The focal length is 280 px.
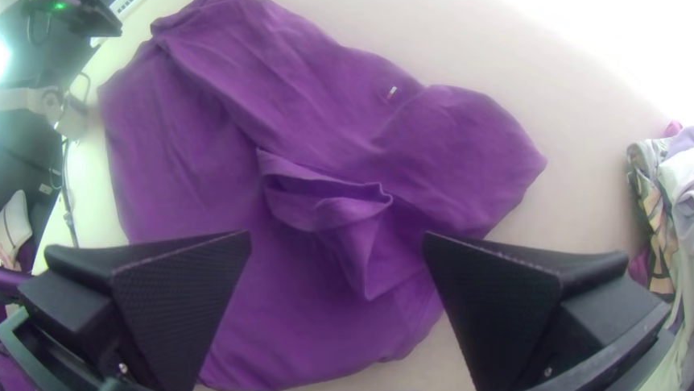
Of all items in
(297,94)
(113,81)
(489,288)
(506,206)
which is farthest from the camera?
(113,81)

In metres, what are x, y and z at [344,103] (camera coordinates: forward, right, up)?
(0.223, -0.001, 0.077)

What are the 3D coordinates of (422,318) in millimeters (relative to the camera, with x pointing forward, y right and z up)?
(181, 54, -89)

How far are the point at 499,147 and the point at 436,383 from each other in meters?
0.189

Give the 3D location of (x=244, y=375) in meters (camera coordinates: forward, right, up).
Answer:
(0.171, -0.077, -0.142)

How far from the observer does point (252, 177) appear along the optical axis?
230 millimetres

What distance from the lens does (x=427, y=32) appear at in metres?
0.265

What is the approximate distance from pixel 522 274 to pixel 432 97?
0.549 feet

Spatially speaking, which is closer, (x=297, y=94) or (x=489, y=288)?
(x=489, y=288)

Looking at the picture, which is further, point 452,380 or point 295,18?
point 295,18

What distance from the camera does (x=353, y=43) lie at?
27.3 cm

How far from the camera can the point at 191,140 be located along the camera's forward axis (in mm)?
255

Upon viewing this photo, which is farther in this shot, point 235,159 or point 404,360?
point 235,159

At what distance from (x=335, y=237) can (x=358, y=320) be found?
6.7 centimetres

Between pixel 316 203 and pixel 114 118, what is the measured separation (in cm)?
37.3

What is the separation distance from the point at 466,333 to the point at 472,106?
16.2cm

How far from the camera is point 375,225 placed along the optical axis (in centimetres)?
16.7

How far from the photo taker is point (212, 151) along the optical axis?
24.5 centimetres

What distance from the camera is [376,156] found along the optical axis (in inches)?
7.75

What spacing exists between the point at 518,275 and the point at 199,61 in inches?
14.16

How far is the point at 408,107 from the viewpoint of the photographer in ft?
0.640

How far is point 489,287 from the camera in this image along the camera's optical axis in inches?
2.57

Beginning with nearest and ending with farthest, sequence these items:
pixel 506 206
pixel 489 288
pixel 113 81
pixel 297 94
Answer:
pixel 489 288 < pixel 506 206 < pixel 297 94 < pixel 113 81
